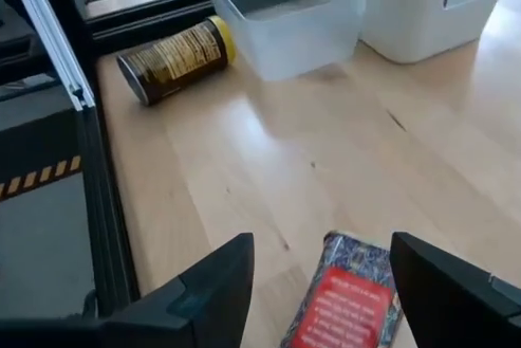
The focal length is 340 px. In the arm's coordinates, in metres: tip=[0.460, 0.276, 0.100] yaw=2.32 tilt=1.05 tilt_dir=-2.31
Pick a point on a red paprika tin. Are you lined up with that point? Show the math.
Red paprika tin: at (335, 316)
Where the gripper would land if it went straight down: (333, 294)
Offset right in the image ≈ 0.000 m
Offset up in the image ≈ -0.009 m
Image right, in the arm's axes = (cos(yaw), sin(yaw)) = (cos(2.32), sin(2.32)) = (-0.681, 0.732)
Image up, in the arm's axes = (-sin(yaw), cos(yaw)) = (-0.732, -0.681)
Move = offset right * image right + offset up * image up = 0.000 * (-0.681, 0.732) + (-0.009) * (-0.732, -0.681) = (0.007, 0.006) m
Target = tip + move = (0.460, 0.276) + (0.007, 0.006) = (0.467, 0.282) m
Length of the move = sqrt(0.007^2 + 0.006^2) = 0.009 m
Lined up (within 0.02 m)? 0.009 < 0.02, so yes
